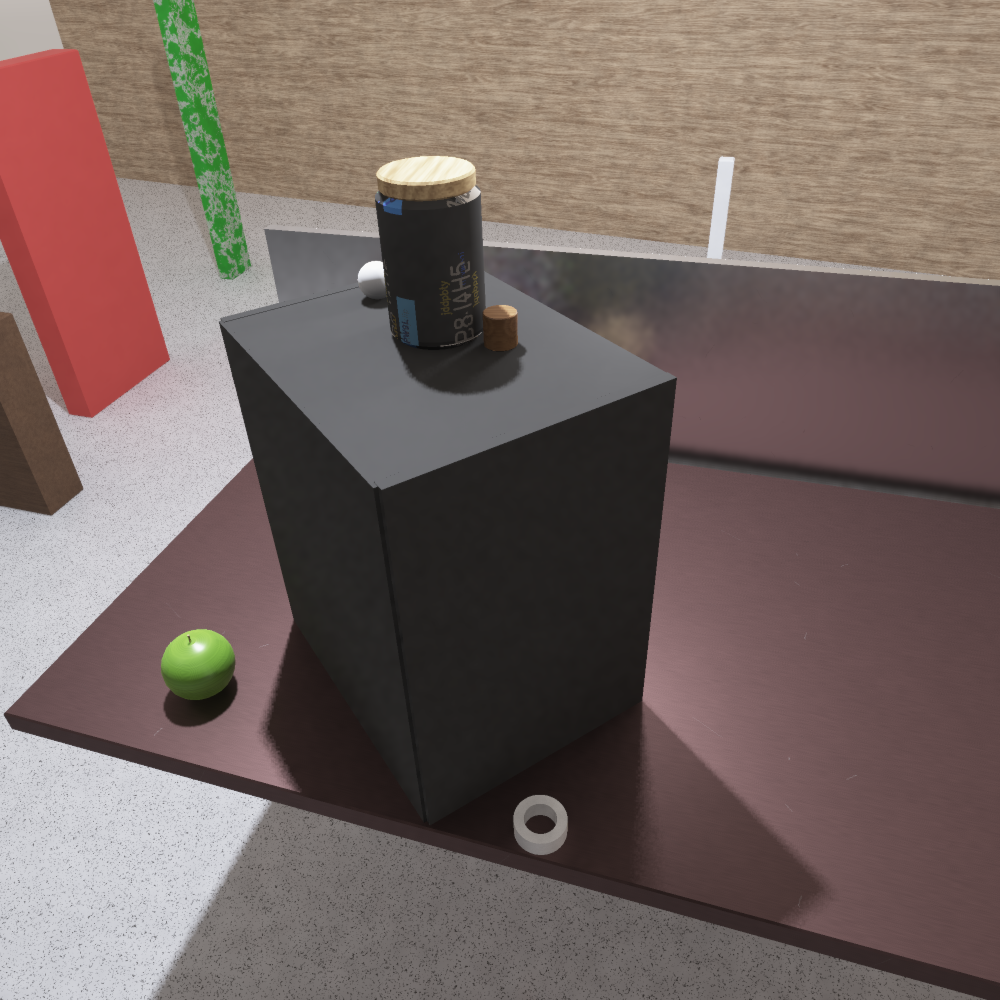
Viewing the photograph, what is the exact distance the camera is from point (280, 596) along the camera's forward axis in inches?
42.50

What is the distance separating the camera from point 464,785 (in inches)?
31.79

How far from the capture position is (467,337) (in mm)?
735

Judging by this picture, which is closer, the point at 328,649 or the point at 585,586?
the point at 585,586

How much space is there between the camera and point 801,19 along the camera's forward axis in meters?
3.44

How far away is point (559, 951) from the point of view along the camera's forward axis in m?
1.43

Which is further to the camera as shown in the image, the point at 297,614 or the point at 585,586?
the point at 297,614

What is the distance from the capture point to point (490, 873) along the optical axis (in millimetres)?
1547

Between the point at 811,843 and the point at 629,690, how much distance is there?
225 millimetres

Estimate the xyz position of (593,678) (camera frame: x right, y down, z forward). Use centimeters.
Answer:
(9.5, 18.2, 84.2)

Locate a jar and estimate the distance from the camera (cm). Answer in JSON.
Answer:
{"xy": [432, 250], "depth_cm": 67.8}

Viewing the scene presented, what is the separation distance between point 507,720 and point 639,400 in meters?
0.33

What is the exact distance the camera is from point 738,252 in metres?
4.06

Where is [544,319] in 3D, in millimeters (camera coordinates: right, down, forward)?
(42, -171, 782)

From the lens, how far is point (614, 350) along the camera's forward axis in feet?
2.38

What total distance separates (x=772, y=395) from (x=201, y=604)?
847 mm

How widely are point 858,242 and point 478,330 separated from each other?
3.66 metres
